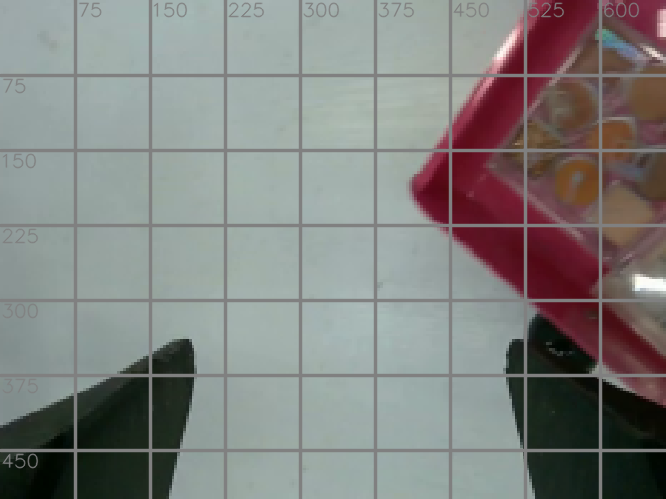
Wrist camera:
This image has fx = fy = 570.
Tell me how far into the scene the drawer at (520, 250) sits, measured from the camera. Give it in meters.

Maybe 0.231 m.

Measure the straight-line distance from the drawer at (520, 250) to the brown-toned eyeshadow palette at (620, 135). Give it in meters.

Roughly 0.058 m in a straight line.

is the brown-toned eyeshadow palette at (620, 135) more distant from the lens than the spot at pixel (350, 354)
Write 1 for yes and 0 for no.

0

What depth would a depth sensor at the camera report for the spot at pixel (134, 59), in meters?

About 0.346 m from the camera.

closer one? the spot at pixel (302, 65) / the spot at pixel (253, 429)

That's the spot at pixel (302, 65).

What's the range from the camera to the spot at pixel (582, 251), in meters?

Roughly 0.224 m.

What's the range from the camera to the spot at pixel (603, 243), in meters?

I'd estimate 0.218 m.

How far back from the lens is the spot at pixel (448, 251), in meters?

0.265 m from the camera.

